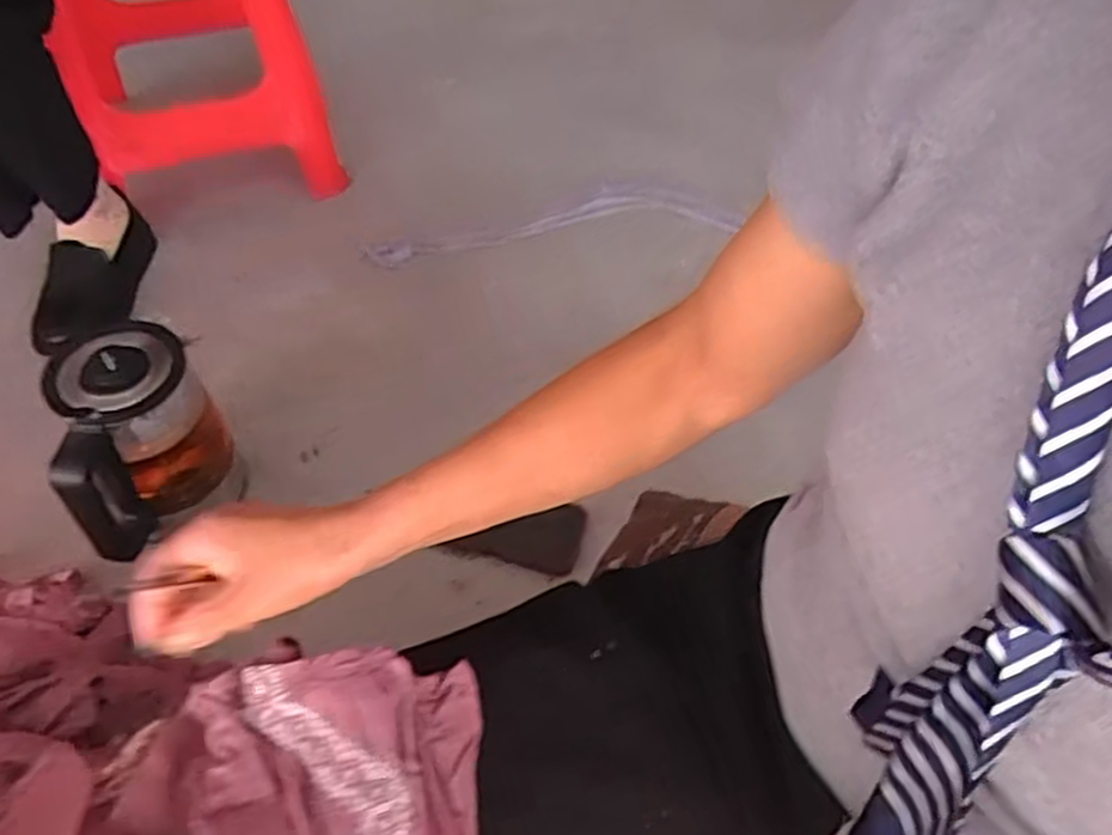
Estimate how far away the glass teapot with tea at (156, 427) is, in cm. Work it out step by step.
Edges: (73, 341), (173, 529)
Actual span ~ 20.0 cm
Span in the image = sqrt((173 - 73)**2 + (529 - 341)**2) = 213 px
Focal length ~ 850 px
Depth = focal length * actual span / span in the image = 850 * 20.0 / 213 = 79.8 cm
